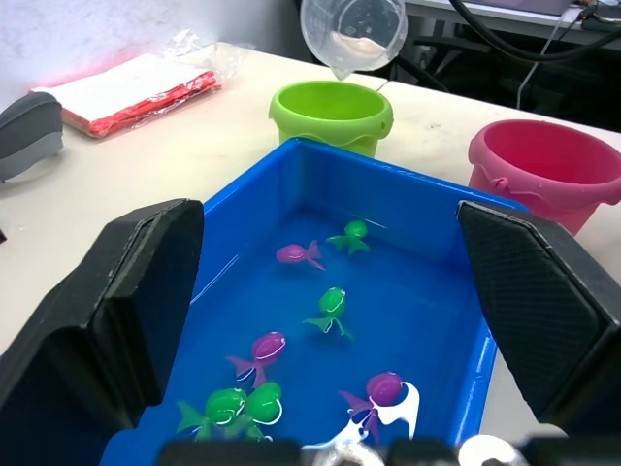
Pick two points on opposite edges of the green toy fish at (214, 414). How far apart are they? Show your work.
Actual size ≈ 3.4 cm
Endpoints: (179, 424), (242, 407)
Apparent size = √((242 − 179)² + (424 − 407)²) = 65 px
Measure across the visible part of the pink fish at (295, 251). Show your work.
Actual size ≈ 3.5 cm
Endpoints: (279, 248), (321, 256)
Apparent size = √((321 − 279)² + (256 − 248)²) = 43 px
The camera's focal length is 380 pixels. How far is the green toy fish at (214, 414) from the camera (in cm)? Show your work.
Depth = focal length × actual size / apparent size = 380 × 3.4 / 65 = 19.9 cm
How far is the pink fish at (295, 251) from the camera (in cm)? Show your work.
Depth = focal length × actual size / apparent size = 380 × 3.5 / 43 = 30.9 cm
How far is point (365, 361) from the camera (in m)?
0.234
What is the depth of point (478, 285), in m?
0.088
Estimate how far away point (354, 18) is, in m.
0.404
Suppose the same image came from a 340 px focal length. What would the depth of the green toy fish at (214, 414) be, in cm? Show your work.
Depth = focal length × actual size / apparent size = 340 × 3.4 / 65 = 17.8 cm
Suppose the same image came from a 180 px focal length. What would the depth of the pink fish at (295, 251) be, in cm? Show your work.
Depth = focal length × actual size / apparent size = 180 × 3.5 / 43 = 14.7 cm
